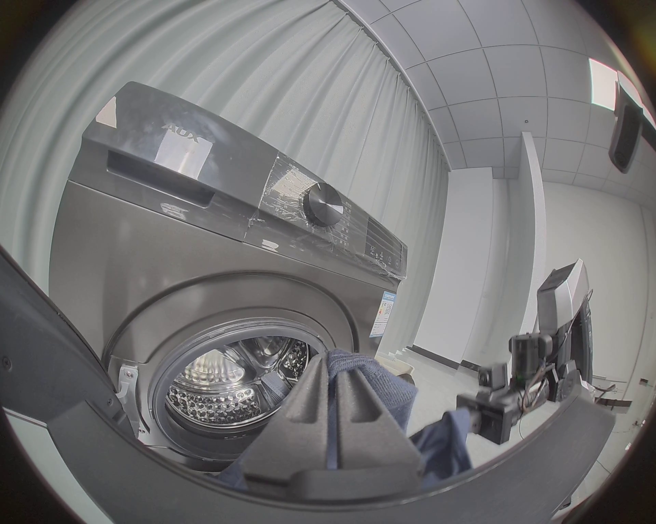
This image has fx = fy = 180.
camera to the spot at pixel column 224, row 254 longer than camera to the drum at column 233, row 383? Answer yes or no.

no

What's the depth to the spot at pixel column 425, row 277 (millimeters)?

2000 millimeters

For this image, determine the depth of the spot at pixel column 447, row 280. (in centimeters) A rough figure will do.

209 centimeters

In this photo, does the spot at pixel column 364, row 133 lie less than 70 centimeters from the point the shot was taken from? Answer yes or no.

no

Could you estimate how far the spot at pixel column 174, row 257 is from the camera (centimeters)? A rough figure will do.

14 centimeters

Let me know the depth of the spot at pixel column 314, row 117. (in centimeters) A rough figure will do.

77 centimeters

